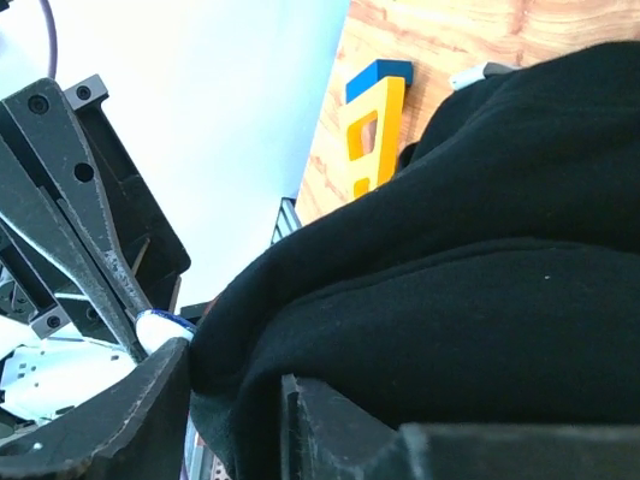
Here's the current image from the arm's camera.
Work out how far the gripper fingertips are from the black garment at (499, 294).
2.8 in

